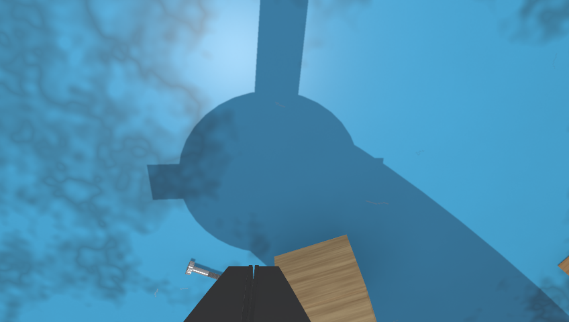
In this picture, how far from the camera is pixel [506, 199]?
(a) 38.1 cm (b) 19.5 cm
(b)

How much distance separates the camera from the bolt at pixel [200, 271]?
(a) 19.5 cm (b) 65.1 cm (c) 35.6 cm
(a)

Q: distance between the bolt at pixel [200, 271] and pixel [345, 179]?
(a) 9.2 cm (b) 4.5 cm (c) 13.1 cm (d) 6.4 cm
(a)

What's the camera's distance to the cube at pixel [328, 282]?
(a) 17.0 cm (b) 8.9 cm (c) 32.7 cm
(a)

